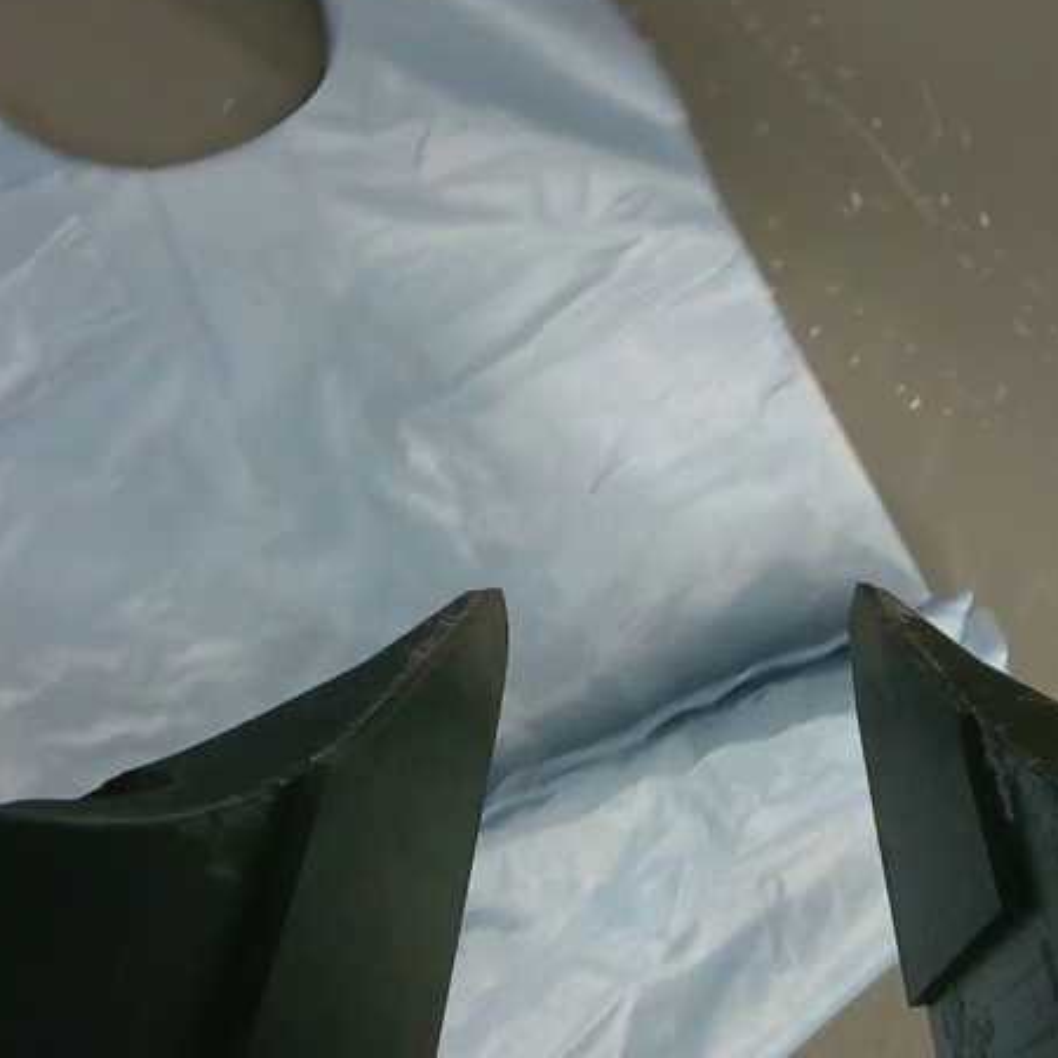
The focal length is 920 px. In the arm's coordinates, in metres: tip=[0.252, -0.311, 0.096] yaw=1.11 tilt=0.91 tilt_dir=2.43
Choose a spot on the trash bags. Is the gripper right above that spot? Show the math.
Trash bags: pixel (330, 403)
Where the gripper would land: (578, 574)
Gap right in the image ≈ -0.057 m
Gap up in the image ≈ 0.041 m
Image right, in the arm's axes = (cos(yaw), sin(yaw)) = (cos(1.11), sin(1.11)) = (0.445, 0.896)
Image up, in the arm's axes = (-sin(yaw), cos(yaw)) = (-0.896, 0.445)
Move = gap right × image right + gap up × image up = -0.057 × (0.445, 0.896) + 0.041 × (-0.896, 0.445) = (-0.062, -0.033) m
Goal = tip + move = (0.252, -0.311) + (-0.062, -0.033) = (0.190, -0.344) m
Distance to move = √((-0.062)² + (-0.033)²) = 0.070 m
Lined up (within 0.02 m)? 0.070 ≥ 0.02, so no
